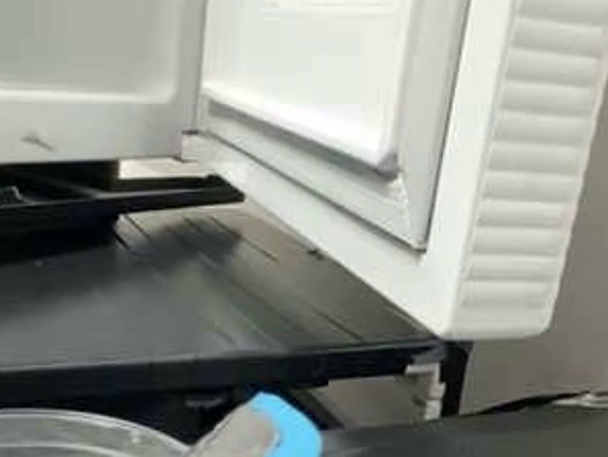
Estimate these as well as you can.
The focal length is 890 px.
Tell me if the spot at pixel (606,127) is farther away than the spot at pixel (70,141). Return JSON. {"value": false}
Tell me if the spot at pixel (498,31) is farther away than the spot at pixel (39,323). Return JSON. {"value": false}
What's the camera's distance to the spot at pixel (392,317) in inches? Return JSON. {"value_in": 15.0}
